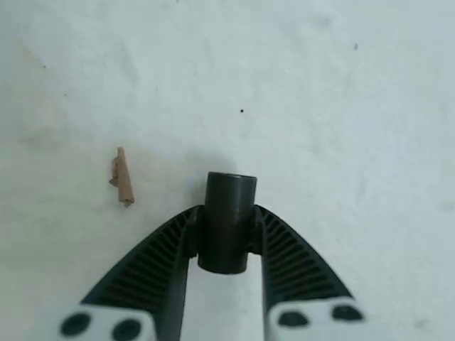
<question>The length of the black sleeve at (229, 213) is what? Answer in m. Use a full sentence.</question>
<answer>The length of the black sleeve at (229, 213) is about 0.036 metres.</answer>
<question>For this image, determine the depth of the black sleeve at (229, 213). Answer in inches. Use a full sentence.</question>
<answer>The camera is separated from the black sleeve at (229, 213) by 4.5 inches.</answer>
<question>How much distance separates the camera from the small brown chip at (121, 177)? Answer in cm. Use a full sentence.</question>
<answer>Relative to the camera, the small brown chip at (121, 177) sits at a depth of 12.1 centimetres.</answer>
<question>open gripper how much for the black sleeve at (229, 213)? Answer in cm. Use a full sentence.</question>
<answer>The black sleeve at (229, 213) has a width of 1.8 centimetres.</answer>
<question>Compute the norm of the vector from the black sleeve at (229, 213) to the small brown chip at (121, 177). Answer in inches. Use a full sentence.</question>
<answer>The 3D distance between the black sleeve at (229, 213) and the small brown chip at (121, 177) comes to 1.7 inches.</answer>
